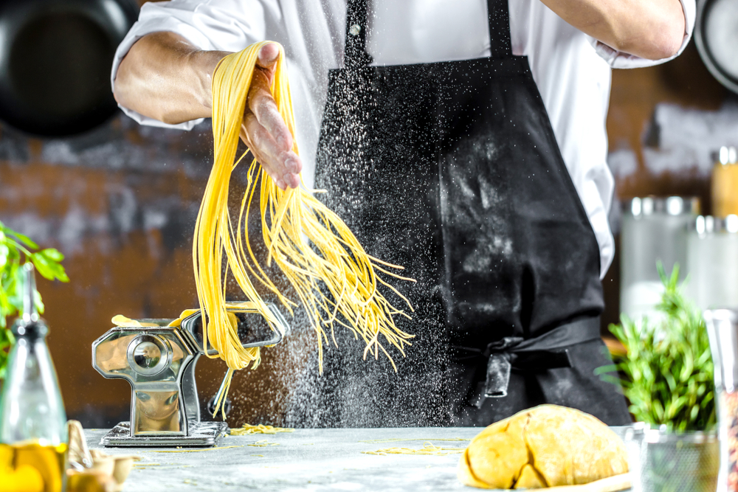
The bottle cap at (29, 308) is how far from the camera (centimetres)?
~99.2 cm
